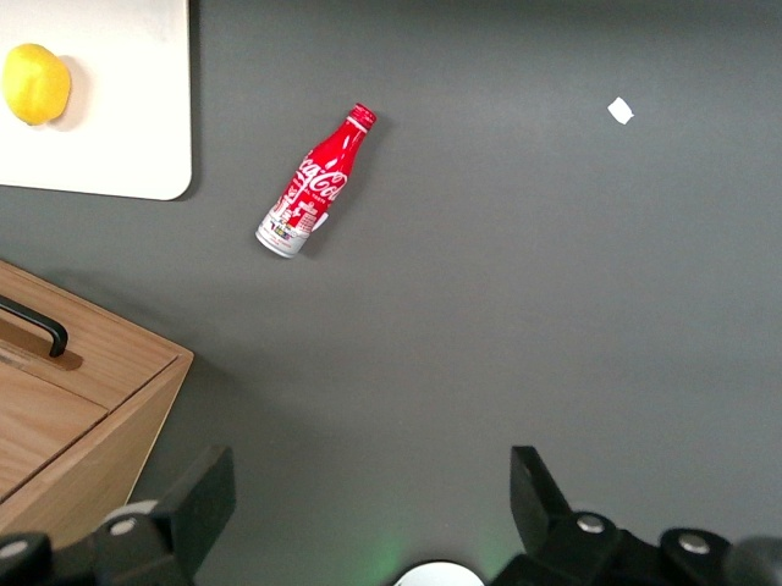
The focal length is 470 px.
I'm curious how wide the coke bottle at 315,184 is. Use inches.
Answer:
Just about 2.0 in.
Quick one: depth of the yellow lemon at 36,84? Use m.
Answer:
Approximately 0.488 m.
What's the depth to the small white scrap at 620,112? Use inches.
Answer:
Roughly 21.4 in.
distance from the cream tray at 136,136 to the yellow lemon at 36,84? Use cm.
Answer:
Around 9.9 cm.
